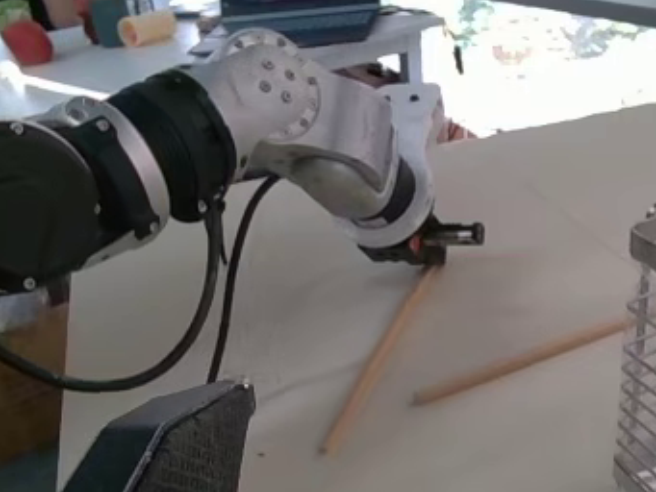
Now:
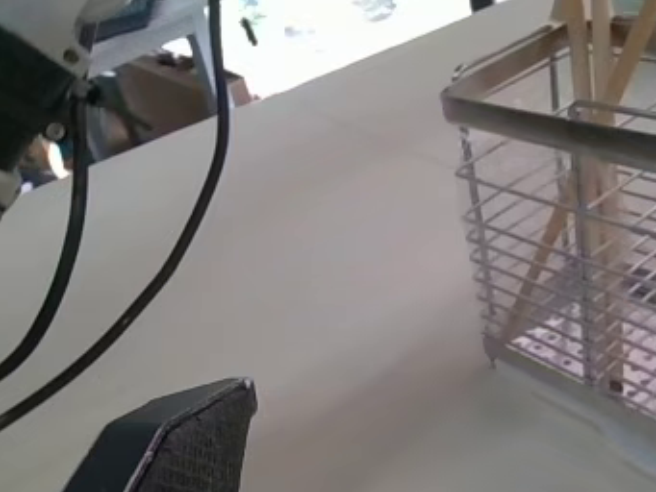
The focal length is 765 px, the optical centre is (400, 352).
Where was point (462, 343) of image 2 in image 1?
[591, 457]
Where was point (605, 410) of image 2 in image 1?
out of view
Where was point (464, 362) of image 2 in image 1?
[588, 479]
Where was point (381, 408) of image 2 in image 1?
out of view
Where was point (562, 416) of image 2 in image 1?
out of view
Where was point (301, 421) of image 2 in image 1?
out of view
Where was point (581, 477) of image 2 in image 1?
out of view
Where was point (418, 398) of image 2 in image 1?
out of view
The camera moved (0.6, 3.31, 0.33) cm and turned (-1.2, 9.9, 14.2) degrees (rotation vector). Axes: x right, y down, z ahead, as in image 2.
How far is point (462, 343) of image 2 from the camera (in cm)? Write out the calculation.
In image 1: (591, 457)
Lens distortion: small
Corrected for the turn = (591, 457) rotated by (1.2, -9.9, -14.2) degrees = (473, 406)
Shift in y = 406 − 343 = 63 px
Pixels from centre = 406 − 352 = 54 px
Depth = (focal length × move down − pixels from centre × move ahead) ÷ shift = (765 × 3.31 − 54 × 0.33) ÷ 63 = (2532.15 − 17.82) ÷ 63 = 2514.33 ÷ 63 = 39.9 cm
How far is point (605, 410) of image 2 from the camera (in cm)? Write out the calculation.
In image 1: out of view, so can't triangulate
Depth by eye ≈ 33.4 cm
